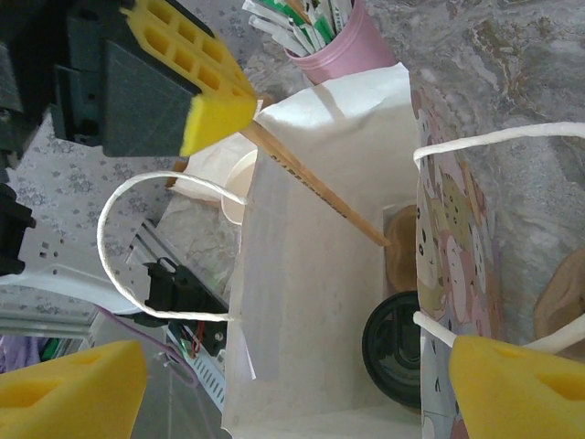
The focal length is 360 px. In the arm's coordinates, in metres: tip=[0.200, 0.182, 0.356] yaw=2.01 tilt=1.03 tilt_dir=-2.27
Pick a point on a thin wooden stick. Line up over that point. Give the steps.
Thin wooden stick: at (254, 132)
Going straight down, the gripper lands at: (498, 377)
Error right in the image ≈ -0.041 m
Error up in the image ≈ 0.111 m
Image right, in the arm's axes = (cos(yaw), sin(yaw)) = (cos(2.01), sin(2.01)) = (-0.425, 0.905)
Image up, in the arm's axes = (-sin(yaw), cos(yaw)) = (-0.905, -0.425)
Move = error right · image right + error up · image up = -0.041 · (-0.425, 0.905) + 0.111 · (-0.905, -0.425) = (-0.083, -0.084) m
Goal = tip + move = (0.200, 0.182) + (-0.083, -0.084) = (0.117, 0.098) m
Length of the move = √((-0.083)² + (-0.084)²) = 0.118 m
Lined up already (within 0.02 m)? 0.118 ≥ 0.02, so no
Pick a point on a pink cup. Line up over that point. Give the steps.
Pink cup: at (358, 50)
Going straight down, the gripper lands at: (498, 377)
Error right in the image ≈ -0.047 m
Error up in the image ≈ 0.363 m
Image right, in the arm's axes = (cos(yaw), sin(yaw)) = (cos(2.01), sin(2.01)) = (-0.425, 0.905)
Image up, in the arm's axes = (-sin(yaw), cos(yaw)) = (-0.905, -0.425)
Move = error right · image right + error up · image up = -0.047 · (-0.425, 0.905) + 0.363 · (-0.905, -0.425) = (-0.309, -0.197) m
Goal = tip + move = (0.200, 0.182) + (-0.309, -0.197) = (-0.109, -0.015) m
Length of the move = √((-0.309)² + (-0.197)²) = 0.366 m
Lined up already (within 0.02 m)? 0.366 ≥ 0.02, so no
